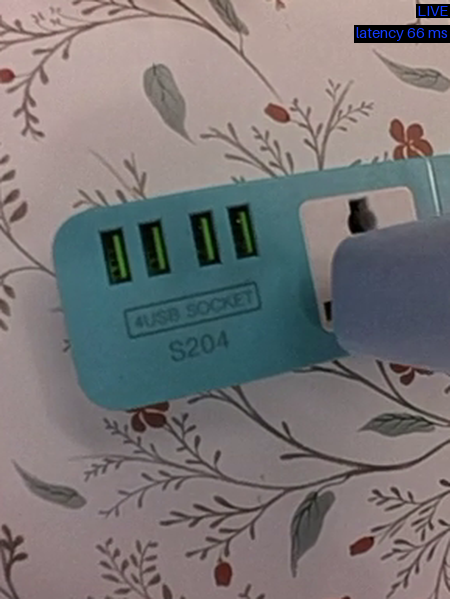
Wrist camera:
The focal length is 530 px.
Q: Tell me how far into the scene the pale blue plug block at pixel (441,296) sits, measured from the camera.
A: 8 cm
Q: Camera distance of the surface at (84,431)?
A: 15 cm
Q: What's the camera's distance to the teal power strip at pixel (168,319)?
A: 12 cm
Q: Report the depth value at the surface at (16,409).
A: 15 cm
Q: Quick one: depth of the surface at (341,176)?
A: 13 cm
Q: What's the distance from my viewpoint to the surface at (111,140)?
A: 15 cm
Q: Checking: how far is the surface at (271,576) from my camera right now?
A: 16 cm
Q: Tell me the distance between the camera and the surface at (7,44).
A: 14 cm
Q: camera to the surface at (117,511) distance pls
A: 15 cm
